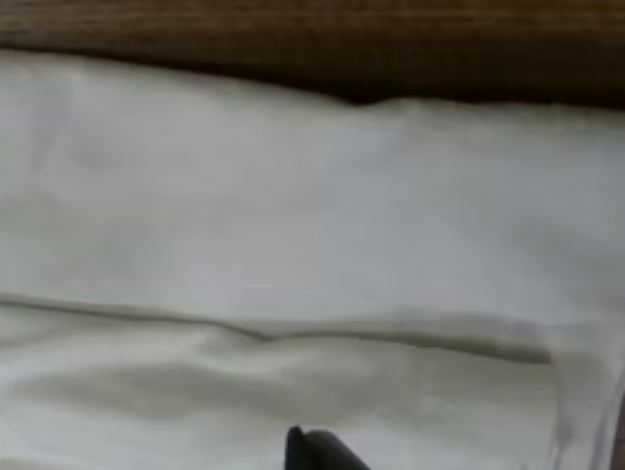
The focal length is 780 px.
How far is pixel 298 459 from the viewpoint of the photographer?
0.310 ft

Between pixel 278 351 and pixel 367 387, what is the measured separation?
0.072 ft

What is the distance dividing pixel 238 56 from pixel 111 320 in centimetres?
7.5

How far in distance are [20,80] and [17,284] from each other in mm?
54

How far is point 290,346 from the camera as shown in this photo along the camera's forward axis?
189mm

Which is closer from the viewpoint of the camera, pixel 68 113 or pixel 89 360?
pixel 68 113

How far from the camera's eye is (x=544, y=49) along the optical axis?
156mm

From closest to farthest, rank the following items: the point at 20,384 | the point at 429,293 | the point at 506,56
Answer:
the point at 506,56 < the point at 429,293 < the point at 20,384

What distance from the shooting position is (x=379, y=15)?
0.16 m

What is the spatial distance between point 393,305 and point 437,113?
0.147ft

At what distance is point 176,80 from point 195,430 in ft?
0.30

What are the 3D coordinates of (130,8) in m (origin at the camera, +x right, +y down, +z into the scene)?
(-0.039, -0.048, 0.160)

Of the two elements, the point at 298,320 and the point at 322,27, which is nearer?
the point at 322,27

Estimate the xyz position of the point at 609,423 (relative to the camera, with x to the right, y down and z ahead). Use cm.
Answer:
(6.3, 4.1, 18.8)

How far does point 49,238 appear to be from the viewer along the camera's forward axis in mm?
185

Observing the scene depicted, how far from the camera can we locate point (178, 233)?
0.593 feet

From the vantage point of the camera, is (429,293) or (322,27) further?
(429,293)

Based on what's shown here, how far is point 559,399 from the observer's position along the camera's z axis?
187mm

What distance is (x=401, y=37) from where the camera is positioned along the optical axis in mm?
158

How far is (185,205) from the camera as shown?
0.581 feet

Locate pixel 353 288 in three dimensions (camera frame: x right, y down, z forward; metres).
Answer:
(0.008, 0.012, 0.181)

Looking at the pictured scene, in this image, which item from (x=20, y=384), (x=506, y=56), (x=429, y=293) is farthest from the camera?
(x=20, y=384)

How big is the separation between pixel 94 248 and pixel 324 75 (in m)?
0.07
